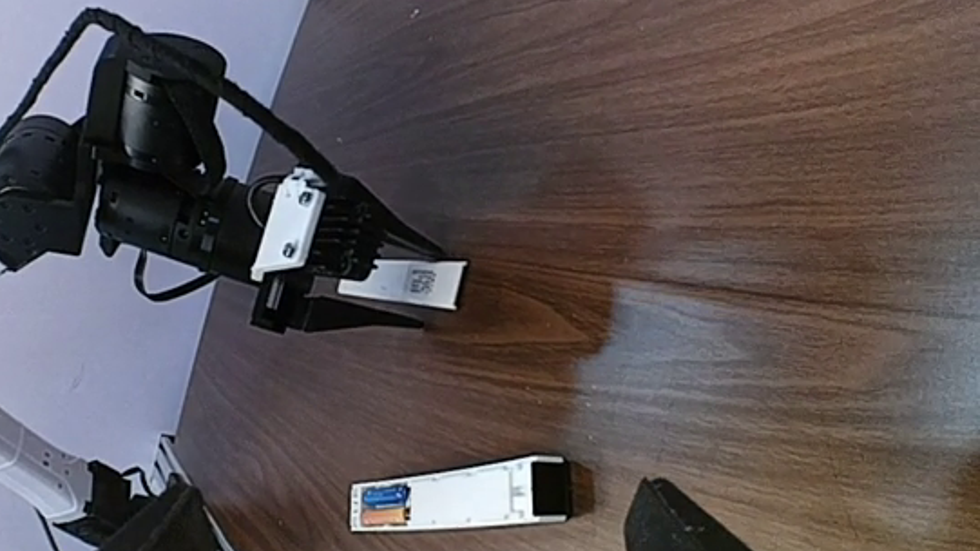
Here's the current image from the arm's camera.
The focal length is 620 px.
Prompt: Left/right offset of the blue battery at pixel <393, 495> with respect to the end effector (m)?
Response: Left: 0.011 m.

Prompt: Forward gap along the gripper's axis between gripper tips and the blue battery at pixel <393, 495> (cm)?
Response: 15.4 cm.

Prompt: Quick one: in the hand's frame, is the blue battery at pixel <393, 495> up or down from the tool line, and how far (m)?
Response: Down: 0.187 m.

